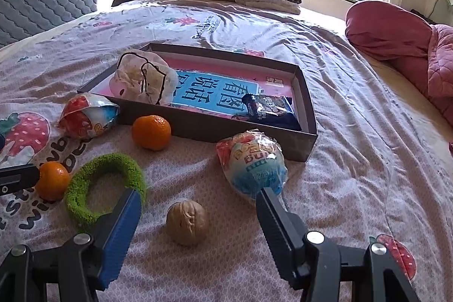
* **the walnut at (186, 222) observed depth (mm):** 155
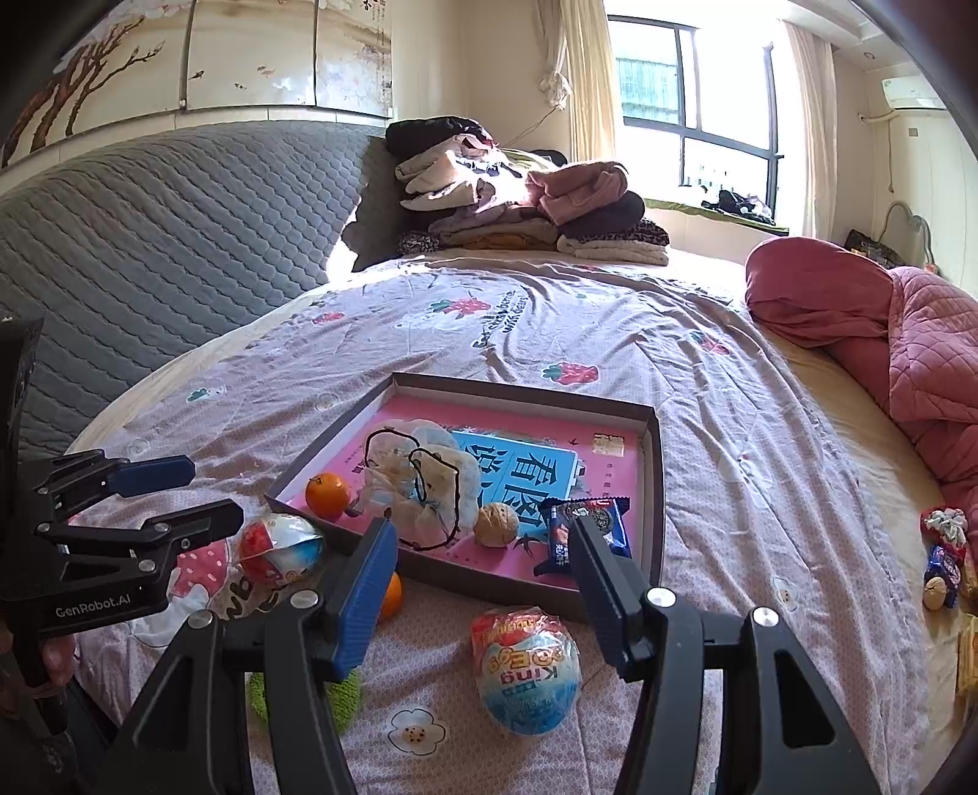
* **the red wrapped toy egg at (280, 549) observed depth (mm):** 210
